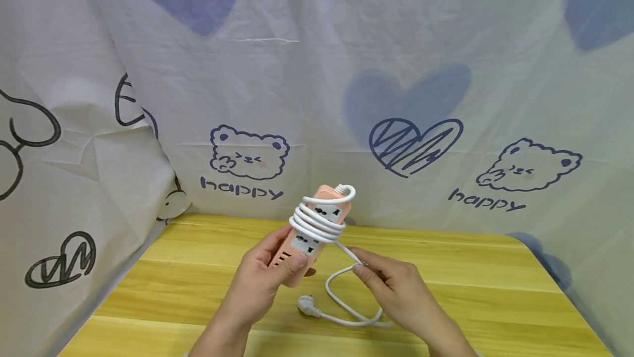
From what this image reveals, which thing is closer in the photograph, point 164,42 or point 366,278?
point 366,278

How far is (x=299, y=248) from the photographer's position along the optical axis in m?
0.33

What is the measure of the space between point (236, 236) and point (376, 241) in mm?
380

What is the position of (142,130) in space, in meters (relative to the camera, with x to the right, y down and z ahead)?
(-0.364, -0.110, 0.515)

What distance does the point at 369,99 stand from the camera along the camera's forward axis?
0.45 meters

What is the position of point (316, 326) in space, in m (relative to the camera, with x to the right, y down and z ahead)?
(-0.005, 0.312, 0.474)

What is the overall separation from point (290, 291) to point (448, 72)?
22.78 inches

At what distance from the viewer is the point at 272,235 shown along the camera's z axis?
34.6 cm

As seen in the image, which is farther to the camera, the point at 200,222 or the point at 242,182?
the point at 200,222

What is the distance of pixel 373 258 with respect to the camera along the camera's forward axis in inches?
14.07

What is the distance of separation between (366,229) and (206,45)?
606 millimetres

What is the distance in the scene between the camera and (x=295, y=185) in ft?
2.06

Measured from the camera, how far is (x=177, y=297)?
1.716 ft

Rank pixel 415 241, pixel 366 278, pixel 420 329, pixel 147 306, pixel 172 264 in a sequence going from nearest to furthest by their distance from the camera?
pixel 420 329
pixel 366 278
pixel 147 306
pixel 172 264
pixel 415 241

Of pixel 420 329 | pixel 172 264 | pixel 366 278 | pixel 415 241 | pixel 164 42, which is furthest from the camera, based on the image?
pixel 415 241

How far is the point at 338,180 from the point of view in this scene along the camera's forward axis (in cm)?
60.0

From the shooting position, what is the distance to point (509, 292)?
1.847 ft

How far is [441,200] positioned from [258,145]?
1.562 feet

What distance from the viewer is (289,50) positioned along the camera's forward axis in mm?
414

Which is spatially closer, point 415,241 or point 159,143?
point 159,143

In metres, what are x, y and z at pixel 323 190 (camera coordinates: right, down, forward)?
(0.006, 0.017, 0.316)

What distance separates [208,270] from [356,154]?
1.492ft

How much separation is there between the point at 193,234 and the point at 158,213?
0.11 meters
